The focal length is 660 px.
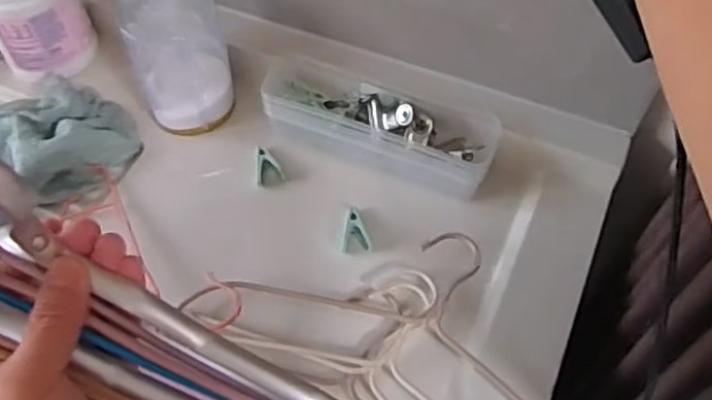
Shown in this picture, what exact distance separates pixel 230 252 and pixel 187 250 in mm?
52

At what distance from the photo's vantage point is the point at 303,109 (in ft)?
2.397

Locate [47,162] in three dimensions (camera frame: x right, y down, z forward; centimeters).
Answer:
(-33.1, -3.9, 71.4)

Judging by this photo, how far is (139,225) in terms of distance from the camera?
2.290 ft

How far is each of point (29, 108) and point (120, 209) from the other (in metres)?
0.156

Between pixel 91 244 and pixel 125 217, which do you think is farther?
pixel 125 217

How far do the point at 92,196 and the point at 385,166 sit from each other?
337mm

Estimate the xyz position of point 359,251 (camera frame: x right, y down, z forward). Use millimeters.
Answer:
(3, 53, 681)

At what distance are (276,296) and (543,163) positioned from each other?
325mm

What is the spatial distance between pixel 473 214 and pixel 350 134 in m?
0.159

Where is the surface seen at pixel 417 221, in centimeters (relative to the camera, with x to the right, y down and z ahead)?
(6.7, 2.4, 72.6)

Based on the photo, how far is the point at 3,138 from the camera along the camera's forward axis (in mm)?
757

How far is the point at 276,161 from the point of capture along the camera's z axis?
0.746 metres

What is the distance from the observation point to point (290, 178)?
756mm

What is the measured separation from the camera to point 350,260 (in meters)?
0.680

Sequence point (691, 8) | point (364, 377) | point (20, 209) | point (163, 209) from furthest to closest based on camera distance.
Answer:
1. point (163, 209)
2. point (364, 377)
3. point (691, 8)
4. point (20, 209)

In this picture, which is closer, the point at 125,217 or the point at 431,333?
the point at 431,333

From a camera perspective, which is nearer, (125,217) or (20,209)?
(20,209)

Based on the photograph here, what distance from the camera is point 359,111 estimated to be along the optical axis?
728mm

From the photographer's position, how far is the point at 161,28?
2.388ft

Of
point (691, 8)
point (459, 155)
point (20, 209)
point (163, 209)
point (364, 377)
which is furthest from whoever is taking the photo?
point (163, 209)

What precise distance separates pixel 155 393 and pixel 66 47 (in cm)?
65.1

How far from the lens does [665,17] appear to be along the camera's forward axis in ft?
0.916
